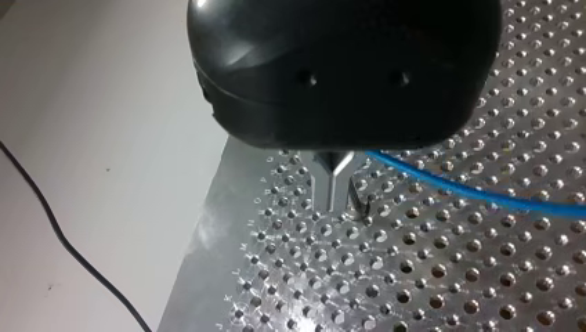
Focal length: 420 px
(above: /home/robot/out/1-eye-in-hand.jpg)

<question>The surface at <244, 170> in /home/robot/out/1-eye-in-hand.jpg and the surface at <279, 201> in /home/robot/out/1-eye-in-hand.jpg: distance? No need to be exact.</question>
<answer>approx. 48 mm</answer>
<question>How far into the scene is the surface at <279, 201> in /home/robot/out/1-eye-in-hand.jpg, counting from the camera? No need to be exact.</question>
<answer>approx. 338 mm</answer>
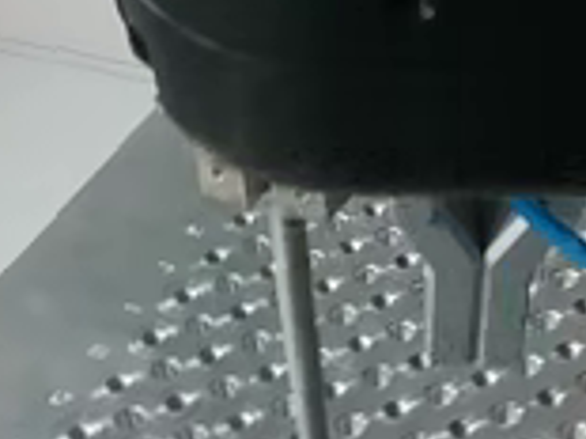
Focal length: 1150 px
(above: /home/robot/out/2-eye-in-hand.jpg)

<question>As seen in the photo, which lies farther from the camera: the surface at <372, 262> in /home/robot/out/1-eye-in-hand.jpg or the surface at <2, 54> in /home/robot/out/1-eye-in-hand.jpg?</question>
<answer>the surface at <2, 54> in /home/robot/out/1-eye-in-hand.jpg</answer>
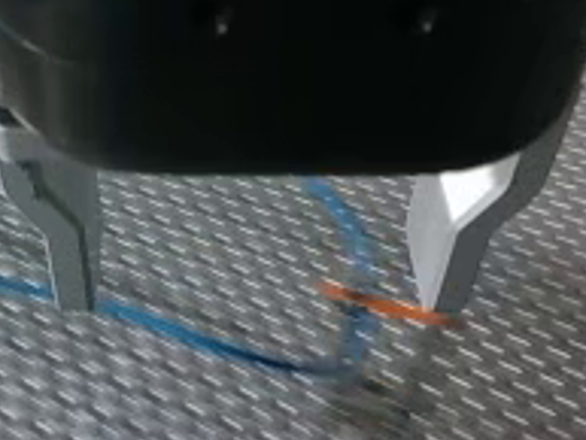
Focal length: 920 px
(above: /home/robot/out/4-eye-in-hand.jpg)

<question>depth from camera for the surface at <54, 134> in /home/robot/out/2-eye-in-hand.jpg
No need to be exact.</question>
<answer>approx. 1632 mm</answer>
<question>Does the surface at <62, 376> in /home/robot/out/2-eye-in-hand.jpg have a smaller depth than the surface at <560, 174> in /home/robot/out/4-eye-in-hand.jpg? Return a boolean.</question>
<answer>true</answer>
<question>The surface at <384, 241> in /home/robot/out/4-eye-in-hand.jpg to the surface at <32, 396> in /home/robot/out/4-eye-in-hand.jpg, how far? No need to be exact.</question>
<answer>approx. 220 mm</answer>
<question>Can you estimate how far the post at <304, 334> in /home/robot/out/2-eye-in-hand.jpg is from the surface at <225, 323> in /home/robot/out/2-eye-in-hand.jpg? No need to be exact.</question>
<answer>approx. 93 mm</answer>
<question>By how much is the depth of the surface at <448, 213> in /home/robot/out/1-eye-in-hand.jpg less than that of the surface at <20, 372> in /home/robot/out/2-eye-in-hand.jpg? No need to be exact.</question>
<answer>61 mm</answer>
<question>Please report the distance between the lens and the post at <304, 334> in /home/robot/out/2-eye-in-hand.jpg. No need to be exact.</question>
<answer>approx. 270 mm</answer>
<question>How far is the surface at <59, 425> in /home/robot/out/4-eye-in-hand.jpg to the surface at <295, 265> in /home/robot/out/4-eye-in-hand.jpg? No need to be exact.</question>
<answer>approx. 164 mm</answer>
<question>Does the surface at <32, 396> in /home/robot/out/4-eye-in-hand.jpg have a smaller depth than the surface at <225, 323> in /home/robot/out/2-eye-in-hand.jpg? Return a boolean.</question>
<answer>false</answer>
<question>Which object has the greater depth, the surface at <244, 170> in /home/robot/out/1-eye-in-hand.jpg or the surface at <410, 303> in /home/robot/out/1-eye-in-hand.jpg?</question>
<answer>the surface at <244, 170> in /home/robot/out/1-eye-in-hand.jpg</answer>
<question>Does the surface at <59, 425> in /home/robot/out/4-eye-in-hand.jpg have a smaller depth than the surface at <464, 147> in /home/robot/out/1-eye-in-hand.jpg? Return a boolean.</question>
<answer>false</answer>
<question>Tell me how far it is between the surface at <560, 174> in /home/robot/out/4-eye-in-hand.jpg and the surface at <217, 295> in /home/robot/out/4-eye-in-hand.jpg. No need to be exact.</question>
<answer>approx. 241 mm</answer>
